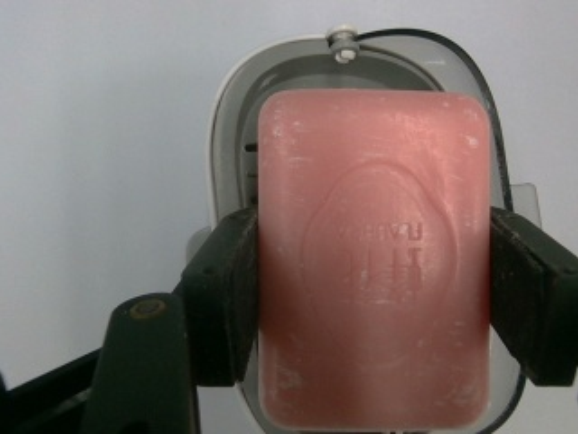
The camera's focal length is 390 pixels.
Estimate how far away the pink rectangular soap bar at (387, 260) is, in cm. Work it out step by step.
Physical size: about 4.9 cm
Endpoints: (261, 260), (486, 260)
Apparent size = 486 - 261 = 225 px
Depth = focal length * physical size / apparent size = 390 * 4.9 / 225 = 8.5 cm
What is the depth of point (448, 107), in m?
0.084
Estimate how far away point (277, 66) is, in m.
0.116
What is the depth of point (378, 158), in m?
0.082
